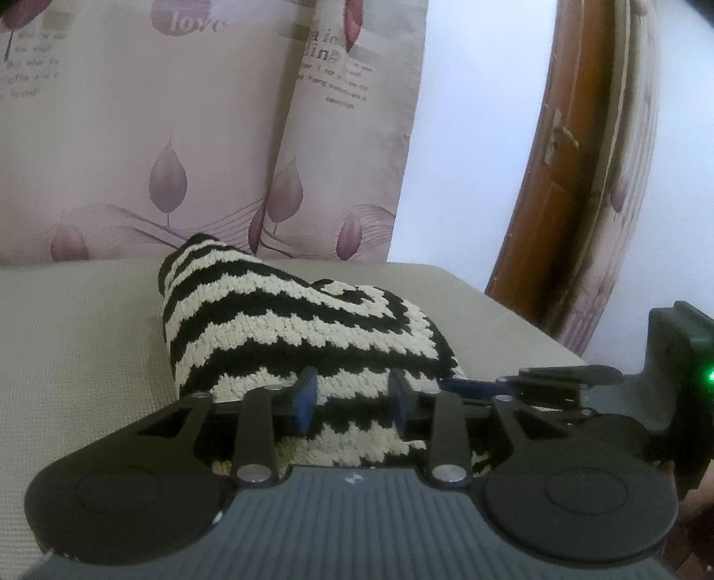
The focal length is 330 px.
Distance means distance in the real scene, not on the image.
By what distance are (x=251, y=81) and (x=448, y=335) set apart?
40.8cm

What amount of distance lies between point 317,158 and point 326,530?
435 mm

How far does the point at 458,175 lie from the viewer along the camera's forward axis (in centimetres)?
62.9

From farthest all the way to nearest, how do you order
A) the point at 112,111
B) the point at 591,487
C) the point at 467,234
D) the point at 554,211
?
the point at 554,211 → the point at 467,234 → the point at 112,111 → the point at 591,487

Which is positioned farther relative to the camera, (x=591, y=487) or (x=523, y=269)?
(x=523, y=269)

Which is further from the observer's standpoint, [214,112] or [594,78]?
[594,78]

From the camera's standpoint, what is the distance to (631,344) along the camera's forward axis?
1.15 metres

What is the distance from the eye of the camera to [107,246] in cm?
33.9

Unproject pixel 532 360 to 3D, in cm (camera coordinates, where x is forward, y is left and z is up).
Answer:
(40.5, -24.6, -8.5)

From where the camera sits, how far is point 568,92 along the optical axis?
70.2cm

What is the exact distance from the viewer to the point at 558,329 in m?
1.10

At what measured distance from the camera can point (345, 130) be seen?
0.42 meters

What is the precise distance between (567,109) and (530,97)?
0.24 meters

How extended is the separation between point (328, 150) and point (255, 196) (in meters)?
0.12

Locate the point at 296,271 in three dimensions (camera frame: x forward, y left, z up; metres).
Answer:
(0.455, 0.078, 0.037)

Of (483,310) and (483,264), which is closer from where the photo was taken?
(483,310)

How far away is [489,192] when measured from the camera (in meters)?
0.70

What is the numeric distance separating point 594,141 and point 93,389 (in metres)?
1.45

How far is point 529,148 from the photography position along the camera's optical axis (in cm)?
71.6

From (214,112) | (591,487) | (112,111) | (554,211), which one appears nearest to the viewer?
(591,487)

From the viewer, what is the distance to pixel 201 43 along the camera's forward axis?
0.913ft

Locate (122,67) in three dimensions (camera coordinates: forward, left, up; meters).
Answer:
(0.239, 0.262, 0.263)

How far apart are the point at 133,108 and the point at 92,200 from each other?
0.12m
